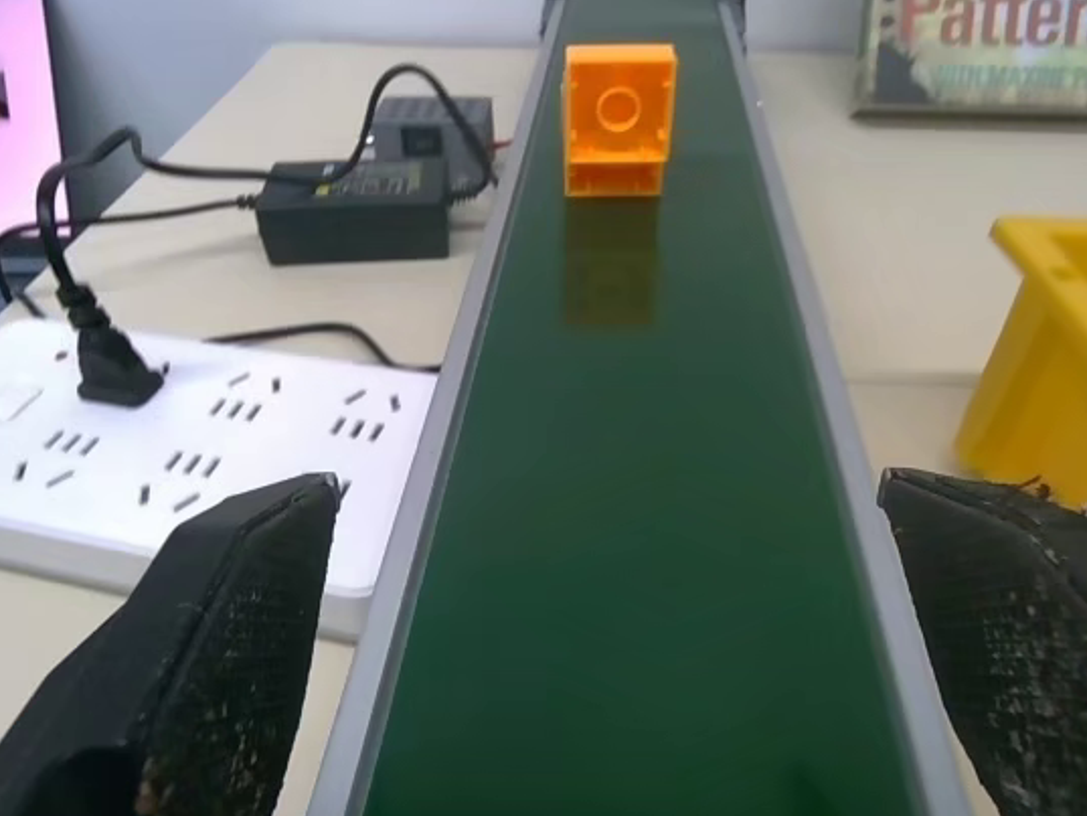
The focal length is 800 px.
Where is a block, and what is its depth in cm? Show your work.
Pixel: (622, 118)
Edge pixels: (619, 45), (619, 197)
Size in pixels = 197 - 45 = 152 px
Physical size ≈ 4.7 cm
Depth = focal length × physical size / size in pixels = 800 × 4.7 / 152 = 24.7 cm
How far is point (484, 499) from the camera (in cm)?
16.2
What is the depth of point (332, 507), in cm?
10.1
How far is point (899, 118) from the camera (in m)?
0.506
